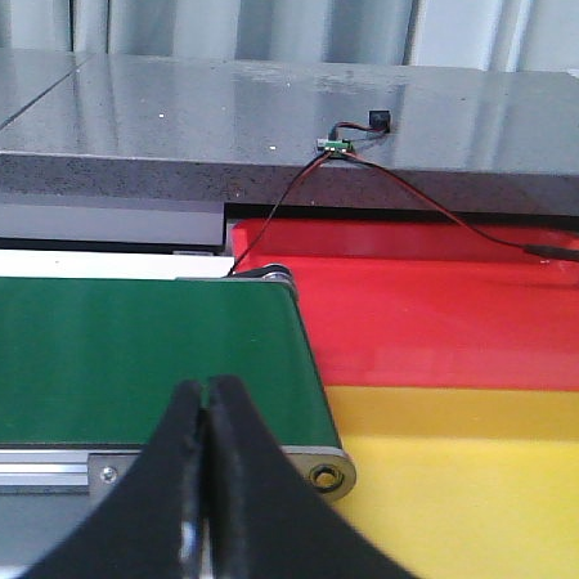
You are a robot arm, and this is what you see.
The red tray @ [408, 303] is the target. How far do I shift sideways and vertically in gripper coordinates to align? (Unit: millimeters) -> Right 161 mm, down 149 mm.
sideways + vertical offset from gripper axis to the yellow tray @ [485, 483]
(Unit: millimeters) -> Right 148 mm, down 167 mm.
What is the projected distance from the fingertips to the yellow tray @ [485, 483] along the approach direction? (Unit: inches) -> 7.3 in.
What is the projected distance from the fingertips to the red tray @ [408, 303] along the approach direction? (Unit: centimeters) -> 37.9 cm.
